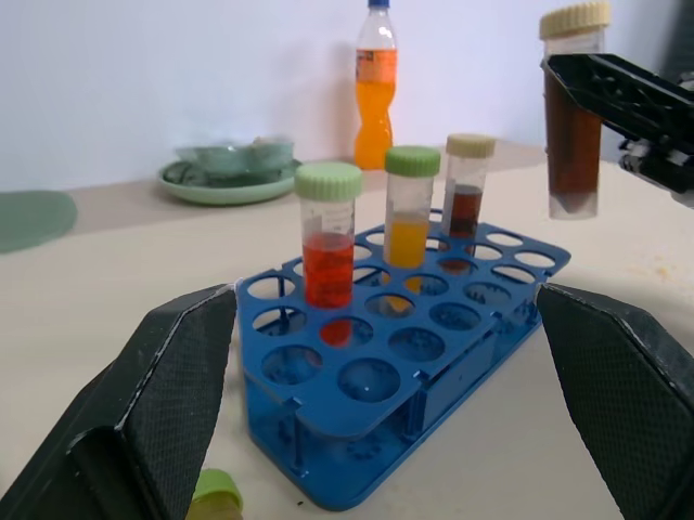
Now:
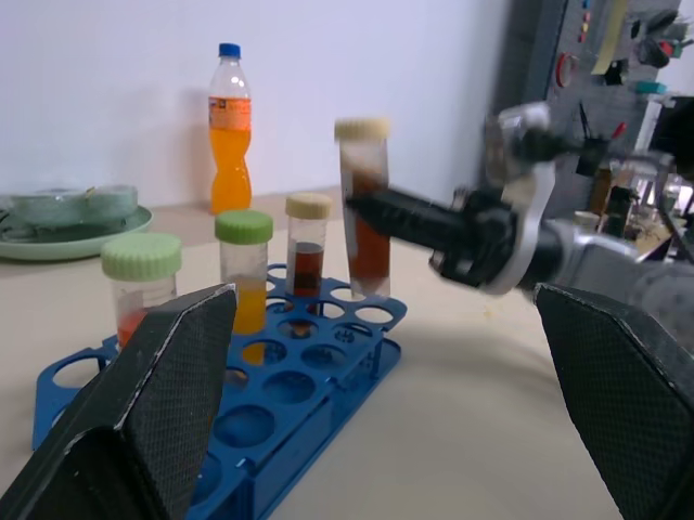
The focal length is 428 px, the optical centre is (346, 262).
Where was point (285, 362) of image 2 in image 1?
[448, 294]
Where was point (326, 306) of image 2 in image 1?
[481, 249]
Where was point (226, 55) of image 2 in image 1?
[375, 5]
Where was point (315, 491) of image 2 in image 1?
[476, 417]
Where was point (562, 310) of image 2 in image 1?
on the gripper
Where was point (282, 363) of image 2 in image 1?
[445, 295]
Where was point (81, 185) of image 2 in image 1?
[247, 137]
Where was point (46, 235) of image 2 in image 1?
[219, 183]
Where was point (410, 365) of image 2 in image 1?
hidden
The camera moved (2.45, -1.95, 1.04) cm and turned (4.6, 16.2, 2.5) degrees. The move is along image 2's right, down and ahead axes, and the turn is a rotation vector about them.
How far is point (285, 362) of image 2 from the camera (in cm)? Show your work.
Match in image 1: (448, 294)
Lens distortion: small
With the camera's turn undone = (448, 294) rotated by (-4.6, -16.2, -2.5) degrees = (327, 326)
Disparity in x = 327 - 285 = 42 px
Pixels from centre = 327 - 346 = -19 px
Depth = (focal length * move right - pixels from centre * move ahead) / disparity = (428 * 2.45 - (-19) * 1.04) / 42 = (1048.6 - (-19.76)) / 42 = 1068.36 / 42 = 25.4 cm
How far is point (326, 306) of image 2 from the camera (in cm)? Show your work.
Match in image 1: (481, 249)
Lens distortion: small
With the camera's turn undone = (481, 249) rotated by (-4.6, -16.2, -2.5) degrees = (356, 280)
Disparity in x = 356 - 326 = 30 px
Pixels from centre = 356 - 346 = 10 px
Depth = (focal length * move right - pixels from centre * move ahead) / disparity = (428 * 2.45 - 10 * 1.04) / 30 = (1048.6 - 10.4) / 30 = 1038.2 / 30 = 34.6 cm
